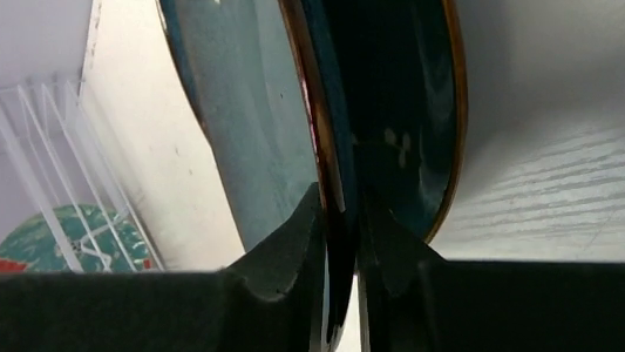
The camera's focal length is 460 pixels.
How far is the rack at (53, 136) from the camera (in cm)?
65.6
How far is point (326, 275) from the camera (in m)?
0.113
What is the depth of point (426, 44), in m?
0.140
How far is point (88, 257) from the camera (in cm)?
63.2
